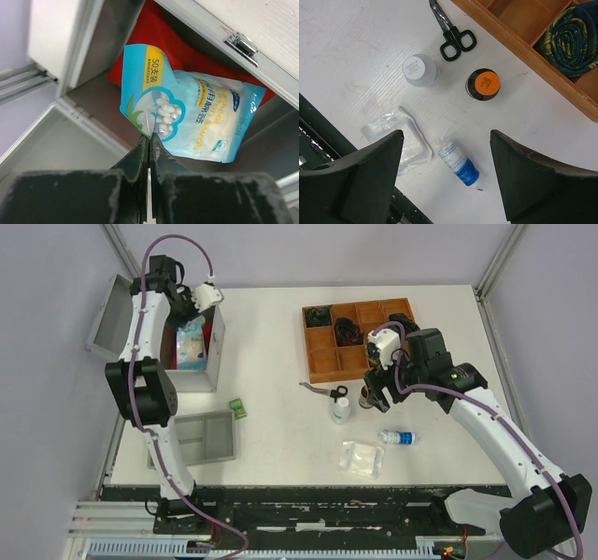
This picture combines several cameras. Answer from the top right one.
the wooden tray at <533, 56> left-right relation to gripper = Right.
closer to fingertips, the white-capped bottle at <419, 70> vs the small blue-ended bottle at <460, 163> = The white-capped bottle.
forward distance from the gripper tips along the gripper's axis to the wooden tray at <533, 56> = 15 cm.
